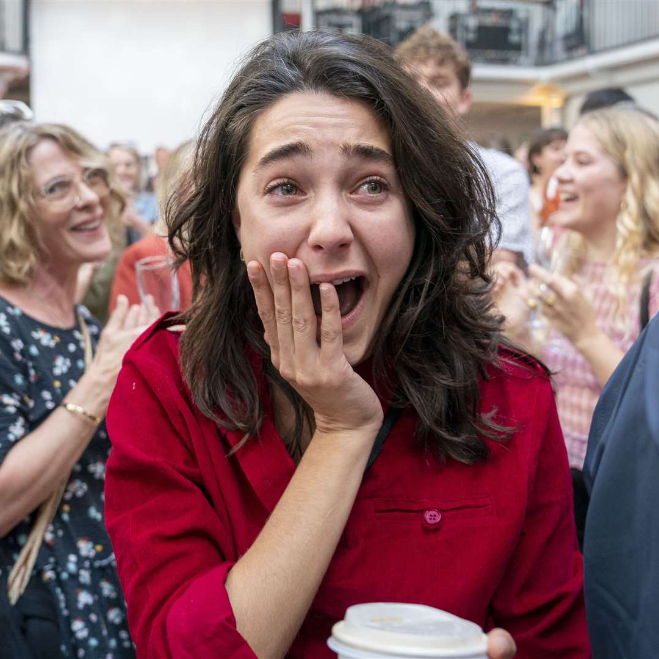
The beige handbag strap at column 44, row 510 and the pink gingham dress at column 576, row 365 differ in depth, and the closer of them is the beige handbag strap.
The spot at column 359, row 297 appears at a camera distance of 178 centimeters.
In this image, the depth of the spot at column 384, row 111 is roughly 177 centimeters.
Between the spot at column 46, row 389 and the spot at column 406, row 388, the one more in the foreground is the spot at column 406, row 388.
Between the beige handbag strap at column 44, row 510 and the spot at column 384, row 111, the distance is 83 centimeters.
The distance separating the spot at column 359, row 297 and the pink gingham dress at column 576, row 365 is roughly 96 centimeters.
